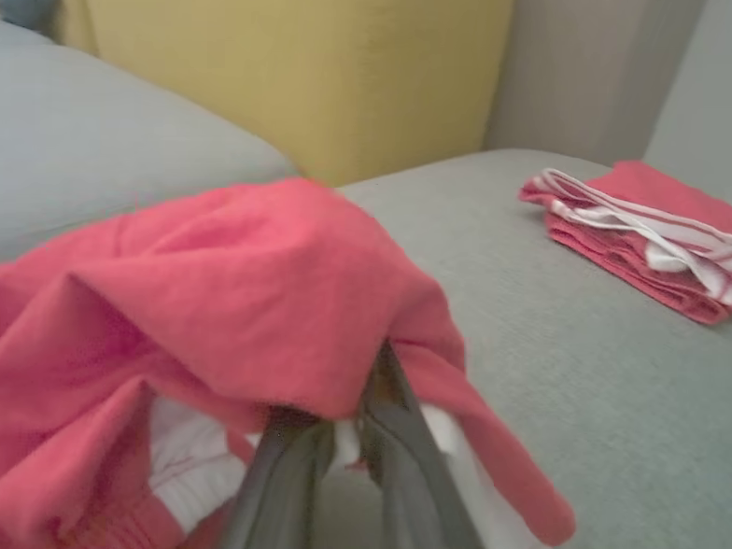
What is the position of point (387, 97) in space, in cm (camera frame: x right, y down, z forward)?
(2.8, -23.1, 61.2)

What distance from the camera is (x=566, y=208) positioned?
0.385 meters

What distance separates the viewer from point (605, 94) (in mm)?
680

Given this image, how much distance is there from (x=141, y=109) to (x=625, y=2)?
0.706 metres

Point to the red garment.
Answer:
(168, 303)

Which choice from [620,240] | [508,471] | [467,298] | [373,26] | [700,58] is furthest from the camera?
[700,58]

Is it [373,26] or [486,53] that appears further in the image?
[486,53]

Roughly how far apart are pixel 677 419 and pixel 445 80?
0.545 meters

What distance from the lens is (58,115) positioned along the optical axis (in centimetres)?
62.6

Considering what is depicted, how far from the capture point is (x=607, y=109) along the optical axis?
0.684 meters

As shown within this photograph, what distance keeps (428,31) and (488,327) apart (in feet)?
1.517

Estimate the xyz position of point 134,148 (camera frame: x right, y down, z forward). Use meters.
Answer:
(-0.287, -0.156, 0.559)

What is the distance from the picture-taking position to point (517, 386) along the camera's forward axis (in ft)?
0.799

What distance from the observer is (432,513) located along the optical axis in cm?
5.9

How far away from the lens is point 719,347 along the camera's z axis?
0.976 feet

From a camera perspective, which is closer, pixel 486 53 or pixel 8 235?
pixel 8 235

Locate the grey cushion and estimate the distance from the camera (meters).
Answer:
(728, 434), 0.238 meters

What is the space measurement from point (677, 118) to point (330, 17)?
2.100 ft

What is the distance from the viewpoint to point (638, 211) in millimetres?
362
